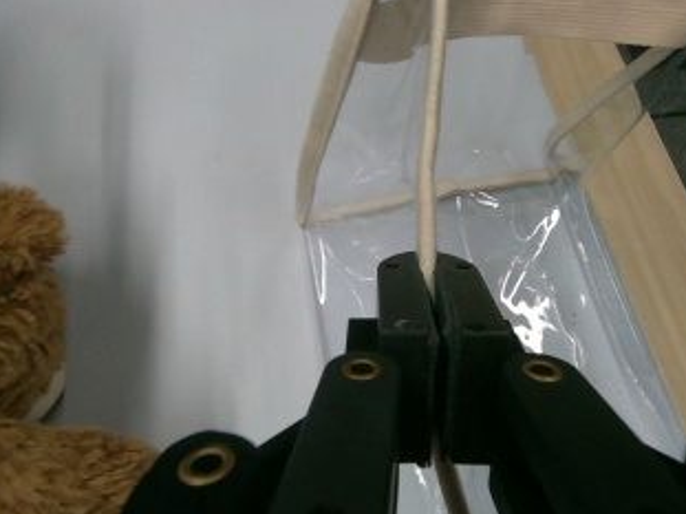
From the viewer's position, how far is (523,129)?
0.350 m

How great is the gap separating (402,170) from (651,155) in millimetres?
192

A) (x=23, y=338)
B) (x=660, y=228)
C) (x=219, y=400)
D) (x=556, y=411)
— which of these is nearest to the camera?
(x=556, y=411)

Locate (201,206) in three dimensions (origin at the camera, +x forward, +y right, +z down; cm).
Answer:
(32.8, -9.4, -3.4)

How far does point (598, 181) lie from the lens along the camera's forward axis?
1.098 feet

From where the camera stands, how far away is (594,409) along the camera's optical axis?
0.196 feet

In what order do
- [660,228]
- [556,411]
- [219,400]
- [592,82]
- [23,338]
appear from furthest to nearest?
[592,82] → [660,228] → [219,400] → [23,338] → [556,411]

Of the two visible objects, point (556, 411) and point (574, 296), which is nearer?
point (556, 411)

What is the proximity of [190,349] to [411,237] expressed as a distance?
15.4 cm

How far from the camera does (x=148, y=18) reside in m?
0.390

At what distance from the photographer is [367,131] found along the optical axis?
35.0 cm

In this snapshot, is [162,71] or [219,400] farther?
[162,71]

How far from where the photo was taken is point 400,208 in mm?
325

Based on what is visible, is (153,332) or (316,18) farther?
(316,18)

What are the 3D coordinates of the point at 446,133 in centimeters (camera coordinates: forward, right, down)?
(34.8, 7.7, -9.1)

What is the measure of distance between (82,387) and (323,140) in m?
0.202

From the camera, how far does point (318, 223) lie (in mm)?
322

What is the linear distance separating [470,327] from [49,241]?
0.215 metres

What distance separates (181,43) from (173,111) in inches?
2.57

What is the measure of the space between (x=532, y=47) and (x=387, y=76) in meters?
0.125

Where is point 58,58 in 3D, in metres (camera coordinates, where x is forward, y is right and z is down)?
(0.376, -0.215, -0.151)

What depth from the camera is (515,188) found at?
331 mm

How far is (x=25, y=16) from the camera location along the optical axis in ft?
1.284
